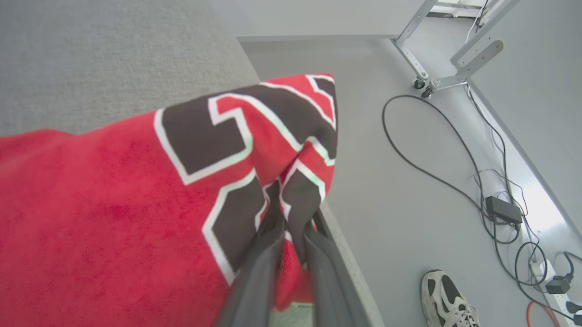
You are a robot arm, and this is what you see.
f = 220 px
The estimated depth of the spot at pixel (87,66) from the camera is 16.2 centimetres.
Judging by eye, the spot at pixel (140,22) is 19.9 centimetres from the camera.
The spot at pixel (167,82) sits 17.7 centimetres from the camera.
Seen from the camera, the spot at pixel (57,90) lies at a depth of 14.7 centimetres.
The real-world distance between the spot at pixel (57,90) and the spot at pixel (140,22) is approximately 9.8 centimetres.
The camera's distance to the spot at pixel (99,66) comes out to 16.5 centimetres.
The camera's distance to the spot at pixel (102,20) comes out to 18.8 centimetres.
